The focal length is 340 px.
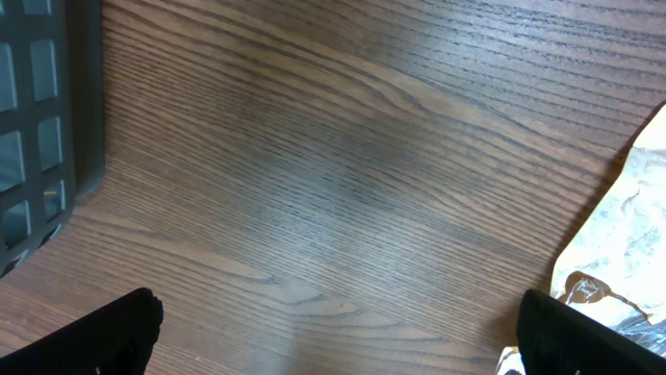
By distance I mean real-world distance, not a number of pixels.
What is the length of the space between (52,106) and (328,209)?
0.502ft

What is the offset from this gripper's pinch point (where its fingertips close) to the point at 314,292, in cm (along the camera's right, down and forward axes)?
(-1.4, 4.1, 15.0)

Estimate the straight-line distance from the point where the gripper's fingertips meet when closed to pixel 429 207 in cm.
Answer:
12.8

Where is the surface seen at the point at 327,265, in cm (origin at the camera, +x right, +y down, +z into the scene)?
(-0.5, 5.3, 23.4)

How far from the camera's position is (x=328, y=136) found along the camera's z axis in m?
0.199

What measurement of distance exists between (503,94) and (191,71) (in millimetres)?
173

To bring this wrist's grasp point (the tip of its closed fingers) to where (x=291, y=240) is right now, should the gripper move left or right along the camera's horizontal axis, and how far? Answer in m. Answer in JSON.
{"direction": "left", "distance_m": 0.028}

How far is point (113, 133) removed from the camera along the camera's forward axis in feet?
0.718

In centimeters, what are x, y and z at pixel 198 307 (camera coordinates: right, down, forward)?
(-10.9, 9.5, 26.9)

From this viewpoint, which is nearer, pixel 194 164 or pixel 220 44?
pixel 220 44

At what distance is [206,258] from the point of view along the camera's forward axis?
0.813ft

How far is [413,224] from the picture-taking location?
8.36 inches

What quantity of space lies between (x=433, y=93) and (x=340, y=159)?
0.064m

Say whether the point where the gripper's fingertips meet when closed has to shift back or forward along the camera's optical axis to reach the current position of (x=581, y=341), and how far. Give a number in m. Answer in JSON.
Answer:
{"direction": "back", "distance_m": 0.028}

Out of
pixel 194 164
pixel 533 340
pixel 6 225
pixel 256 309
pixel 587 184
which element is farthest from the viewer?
pixel 256 309

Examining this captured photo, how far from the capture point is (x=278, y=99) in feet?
0.638

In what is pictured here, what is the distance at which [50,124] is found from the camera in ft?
0.534

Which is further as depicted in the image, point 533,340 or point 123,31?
point 123,31

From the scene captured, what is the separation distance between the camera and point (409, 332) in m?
0.246

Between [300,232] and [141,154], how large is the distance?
11.7cm

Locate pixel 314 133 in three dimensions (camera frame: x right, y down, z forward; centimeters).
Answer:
(-1.2, -3.2, 19.9)

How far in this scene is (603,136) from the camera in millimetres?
176

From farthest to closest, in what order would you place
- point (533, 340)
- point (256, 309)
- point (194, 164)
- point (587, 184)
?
point (256, 309)
point (194, 164)
point (587, 184)
point (533, 340)

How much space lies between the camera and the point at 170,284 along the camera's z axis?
0.264 m

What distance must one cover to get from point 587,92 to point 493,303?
5.51 inches

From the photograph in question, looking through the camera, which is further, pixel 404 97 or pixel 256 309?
pixel 256 309

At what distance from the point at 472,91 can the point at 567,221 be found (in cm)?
9.7
